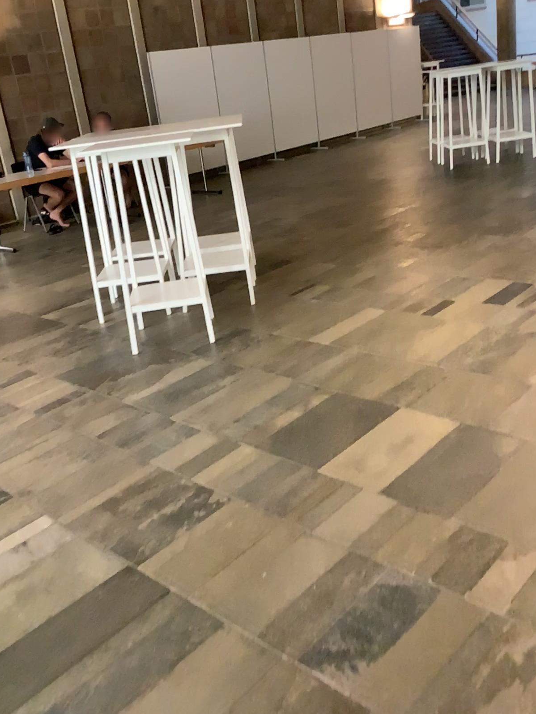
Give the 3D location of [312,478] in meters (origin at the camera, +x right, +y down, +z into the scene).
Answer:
(0.17, 0.46, 2.74)

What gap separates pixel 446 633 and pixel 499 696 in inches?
9.3

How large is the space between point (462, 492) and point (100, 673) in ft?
4.33

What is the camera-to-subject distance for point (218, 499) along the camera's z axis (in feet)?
8.82

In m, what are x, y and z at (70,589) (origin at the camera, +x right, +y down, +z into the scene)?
(-0.63, 0.74, 2.30)

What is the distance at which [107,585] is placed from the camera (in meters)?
2.29

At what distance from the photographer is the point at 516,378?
3.29 metres

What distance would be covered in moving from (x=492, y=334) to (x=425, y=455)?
4.14 feet

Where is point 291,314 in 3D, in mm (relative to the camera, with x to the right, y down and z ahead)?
(149, -267, 4481)

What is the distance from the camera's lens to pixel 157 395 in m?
3.63

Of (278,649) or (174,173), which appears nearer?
(278,649)

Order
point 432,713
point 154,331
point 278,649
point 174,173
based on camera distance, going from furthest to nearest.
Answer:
point 154,331 > point 174,173 > point 278,649 > point 432,713

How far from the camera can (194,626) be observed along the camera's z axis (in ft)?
6.83

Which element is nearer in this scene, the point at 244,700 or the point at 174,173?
the point at 244,700

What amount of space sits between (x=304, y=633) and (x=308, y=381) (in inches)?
66.3

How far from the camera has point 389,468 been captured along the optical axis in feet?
8.95

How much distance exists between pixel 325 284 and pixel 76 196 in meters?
1.75

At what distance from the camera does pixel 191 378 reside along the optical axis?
12.4 feet

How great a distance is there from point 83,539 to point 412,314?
2.41 meters

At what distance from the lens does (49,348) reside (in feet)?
14.8

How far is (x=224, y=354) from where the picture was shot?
4015 mm

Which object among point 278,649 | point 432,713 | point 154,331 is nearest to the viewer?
point 432,713
